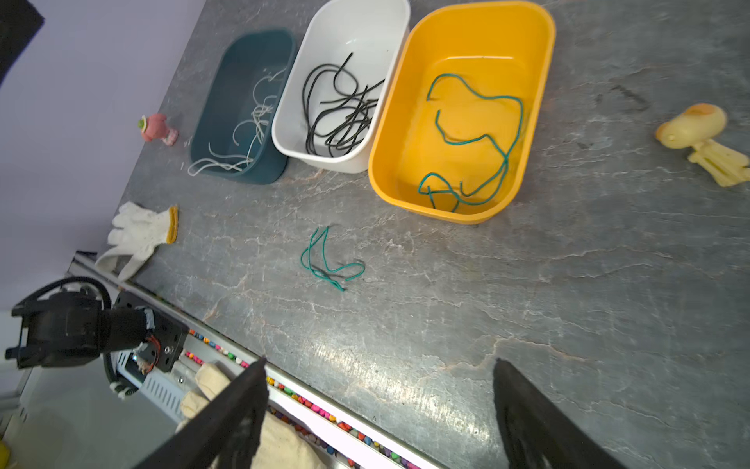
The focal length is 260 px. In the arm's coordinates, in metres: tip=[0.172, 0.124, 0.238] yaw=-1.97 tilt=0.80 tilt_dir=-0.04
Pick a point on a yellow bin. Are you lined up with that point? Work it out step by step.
Yellow bin: pixel (488, 43)
Where the gripper would land if lowered straight down: (444, 326)
Gap right in the image ≈ 0.082 m
Gap up in the image ≈ 0.326 m
Image right, in the arm's axes = (cos(yaw), sin(yaw)) = (cos(-1.97), sin(-1.97)) = (-0.389, -0.921)
Image up, in the arm's axes = (-sin(yaw), cos(yaw)) = (0.921, -0.389)
Move = gap right × image right + gap up × image up = 0.082 × (-0.389, -0.921) + 0.326 × (0.921, -0.389) = (0.268, -0.202) m
Target = tip + move = (0.172, 0.124) + (0.268, -0.202) = (0.440, -0.078) m
Length of the move = √(0.268² + (-0.202)²) = 0.336 m
Lined up (within 0.02 m)? 0.336 ≥ 0.02, so no
